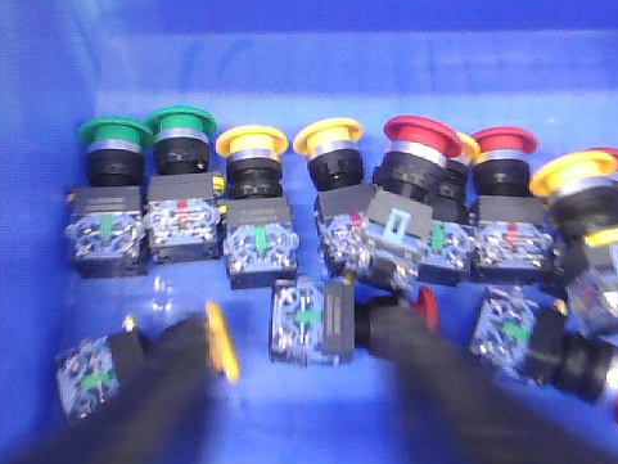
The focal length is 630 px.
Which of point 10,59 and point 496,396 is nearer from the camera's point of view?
point 496,396

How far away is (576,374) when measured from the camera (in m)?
0.288

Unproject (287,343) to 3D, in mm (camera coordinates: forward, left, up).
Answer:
(288, 10, -50)

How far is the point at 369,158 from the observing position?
355mm

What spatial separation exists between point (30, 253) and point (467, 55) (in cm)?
26.7

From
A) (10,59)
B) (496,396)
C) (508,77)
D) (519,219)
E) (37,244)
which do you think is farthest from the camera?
(508,77)

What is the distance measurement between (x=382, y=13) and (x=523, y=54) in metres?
0.090

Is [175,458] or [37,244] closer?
[175,458]

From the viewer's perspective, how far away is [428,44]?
0.383 m

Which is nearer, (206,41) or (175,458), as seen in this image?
(175,458)

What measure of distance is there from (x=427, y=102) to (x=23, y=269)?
0.234 metres

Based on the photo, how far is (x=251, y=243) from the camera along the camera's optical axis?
11.92 inches

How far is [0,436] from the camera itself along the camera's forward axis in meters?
0.245

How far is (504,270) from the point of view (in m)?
0.310

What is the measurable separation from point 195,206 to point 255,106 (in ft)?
0.282

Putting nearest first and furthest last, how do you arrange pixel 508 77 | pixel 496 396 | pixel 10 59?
pixel 496 396, pixel 10 59, pixel 508 77

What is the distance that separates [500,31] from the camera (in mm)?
388

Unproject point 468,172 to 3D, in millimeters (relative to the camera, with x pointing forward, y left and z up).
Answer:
(333, -83, 31)

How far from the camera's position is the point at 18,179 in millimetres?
262

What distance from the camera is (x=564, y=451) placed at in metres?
0.074

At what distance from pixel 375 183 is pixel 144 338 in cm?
12.7

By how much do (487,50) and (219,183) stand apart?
0.615ft

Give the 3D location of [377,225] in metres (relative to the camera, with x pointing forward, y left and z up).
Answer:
(0.275, -0.029, 0.003)
